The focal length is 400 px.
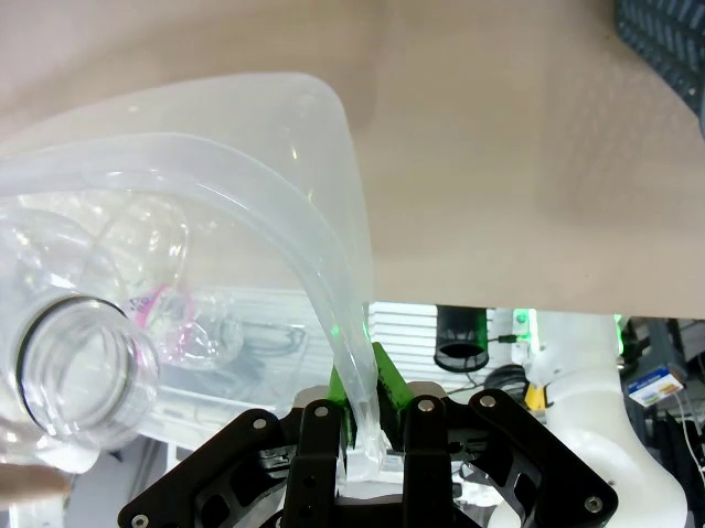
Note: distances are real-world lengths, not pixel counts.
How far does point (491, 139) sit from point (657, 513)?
433 millimetres

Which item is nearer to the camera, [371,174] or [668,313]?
[371,174]

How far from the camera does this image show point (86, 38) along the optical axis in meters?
0.238

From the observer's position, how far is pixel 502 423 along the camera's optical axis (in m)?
0.097

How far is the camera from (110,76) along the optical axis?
0.265 metres

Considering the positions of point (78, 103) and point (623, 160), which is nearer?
point (623, 160)

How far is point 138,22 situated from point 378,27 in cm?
17.9

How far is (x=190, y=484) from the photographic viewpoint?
0.079 meters

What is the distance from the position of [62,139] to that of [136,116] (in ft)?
0.393

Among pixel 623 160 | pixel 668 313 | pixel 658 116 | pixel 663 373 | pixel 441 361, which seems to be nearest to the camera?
pixel 658 116

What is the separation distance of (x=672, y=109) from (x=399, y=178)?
0.221 m

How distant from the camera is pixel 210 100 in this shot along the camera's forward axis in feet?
0.870

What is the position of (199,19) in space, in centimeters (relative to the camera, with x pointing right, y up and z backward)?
(-10.6, 17.1, -22.8)

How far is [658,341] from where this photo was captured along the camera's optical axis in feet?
4.102

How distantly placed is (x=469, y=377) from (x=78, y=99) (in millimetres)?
628

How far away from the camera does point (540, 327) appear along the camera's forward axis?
1.694 feet

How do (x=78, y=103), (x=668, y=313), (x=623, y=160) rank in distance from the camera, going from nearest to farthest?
(x=623, y=160)
(x=78, y=103)
(x=668, y=313)

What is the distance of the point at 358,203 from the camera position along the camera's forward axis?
320mm

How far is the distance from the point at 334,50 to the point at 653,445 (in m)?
2.668

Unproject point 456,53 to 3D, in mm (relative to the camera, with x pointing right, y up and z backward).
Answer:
(65, 134, -225)

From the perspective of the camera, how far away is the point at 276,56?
24.5 cm

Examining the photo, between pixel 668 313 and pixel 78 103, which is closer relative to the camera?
pixel 78 103

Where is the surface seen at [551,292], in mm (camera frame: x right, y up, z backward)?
(194, -27, -360)
